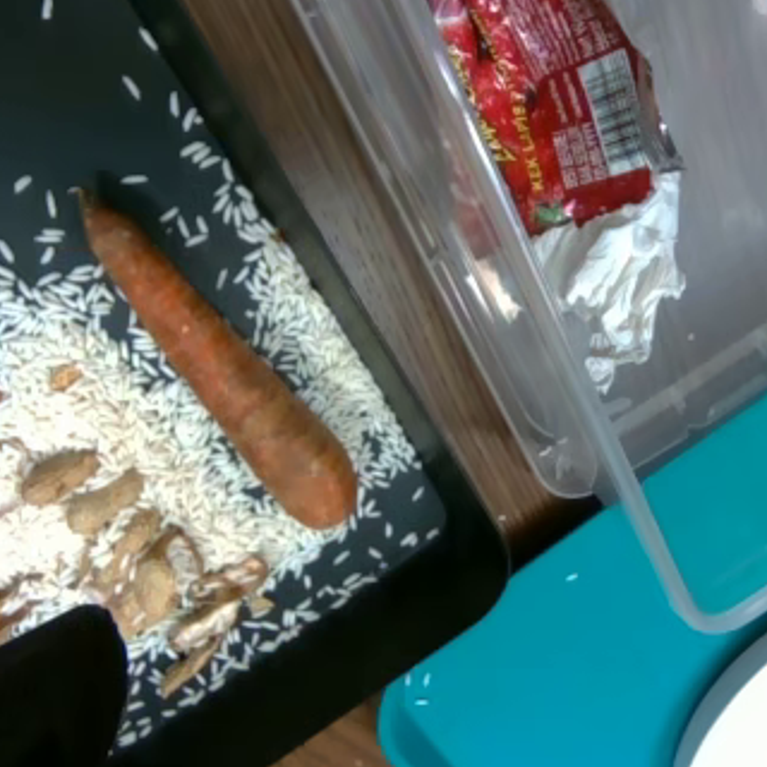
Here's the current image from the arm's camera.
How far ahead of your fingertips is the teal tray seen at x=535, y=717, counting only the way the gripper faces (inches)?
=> 7.3 in.
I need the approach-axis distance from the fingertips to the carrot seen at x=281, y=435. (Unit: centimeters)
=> 14.0 cm.
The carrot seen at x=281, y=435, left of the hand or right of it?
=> Left.
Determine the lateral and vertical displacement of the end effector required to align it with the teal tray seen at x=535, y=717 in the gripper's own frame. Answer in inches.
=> Right by 0.7 in; down by 9.2 in.
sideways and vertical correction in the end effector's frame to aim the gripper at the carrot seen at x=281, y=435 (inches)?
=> Left by 2.7 in; down by 2.1 in.
